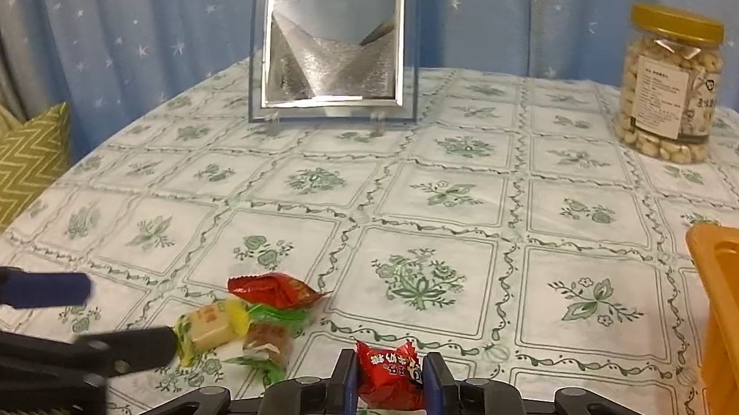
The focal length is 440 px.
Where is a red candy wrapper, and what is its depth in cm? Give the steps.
Pixel: (390, 384)
Endpoints: (388, 349), (391, 409)
Size in pixels = √((391 - 388)² + (409 - 349)²) = 60 px
Physical size ≈ 1.9 cm
Depth = focal length × physical size / size in pixels = 440 × 1.9 / 60 = 13.9 cm
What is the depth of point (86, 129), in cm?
91.8
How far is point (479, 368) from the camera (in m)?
0.195
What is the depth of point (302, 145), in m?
0.389
